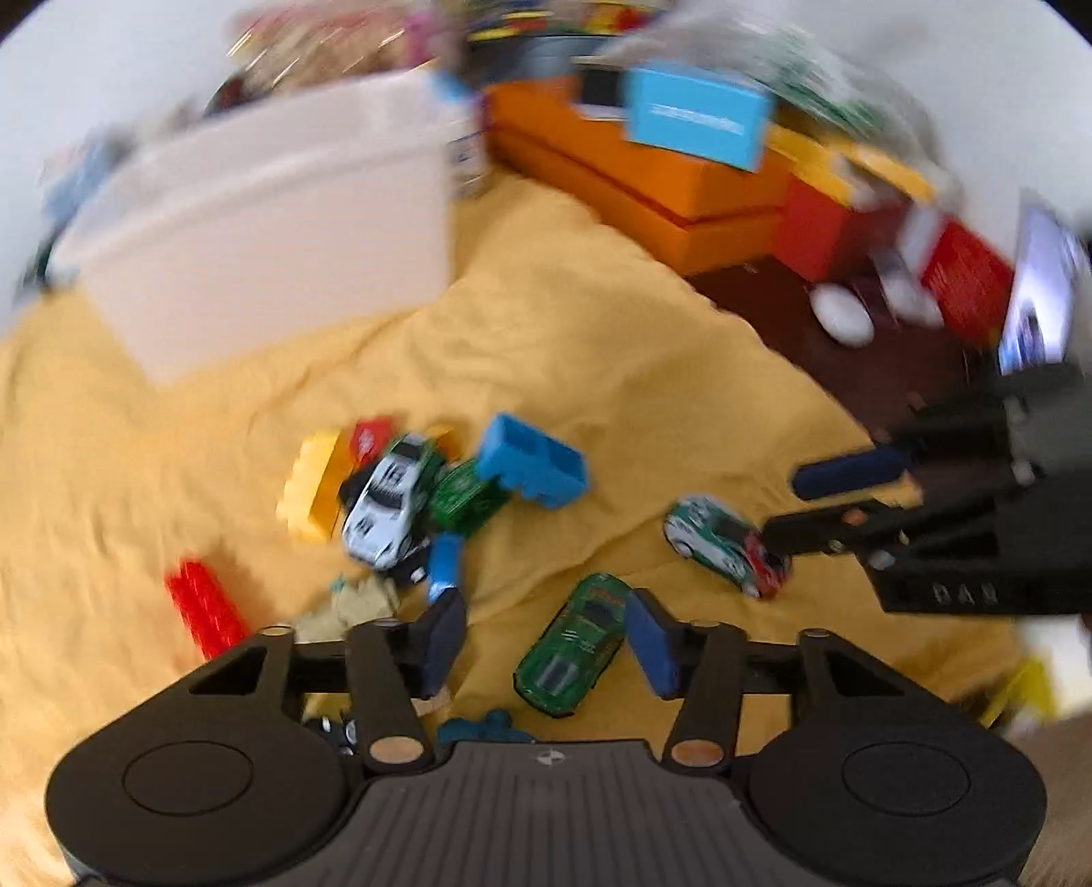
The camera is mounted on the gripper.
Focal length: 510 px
Input: Printing this photo line by line beginning at the top, would the dark green toy car seen at x=573, y=645 start printing later than the white car seen at x=388, y=505?
Options: yes | no
Output: yes
Input: Which of the dark green toy car seen at x=573, y=645 or the white car seen at x=388, y=505 could be slid right, as the camera sees it, without getting any closer to the other?
Options: the dark green toy car | the white car
Output: the dark green toy car
Input: If a scanner swept across the photo starting from its right edge, which would it reach first, the white car seen at x=388, y=505 or the dark green toy car seen at x=573, y=645?
Options: the white car | the dark green toy car
Output: the dark green toy car
